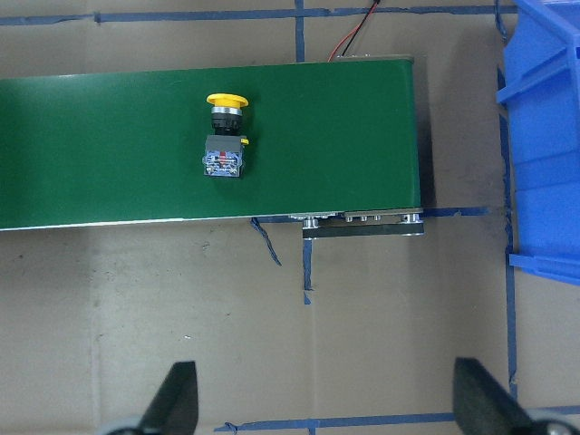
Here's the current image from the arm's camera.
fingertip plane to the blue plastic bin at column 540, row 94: 11.1 in
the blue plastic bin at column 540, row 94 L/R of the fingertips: right
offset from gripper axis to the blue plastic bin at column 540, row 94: 9.3 in to the right; 6.0 in up
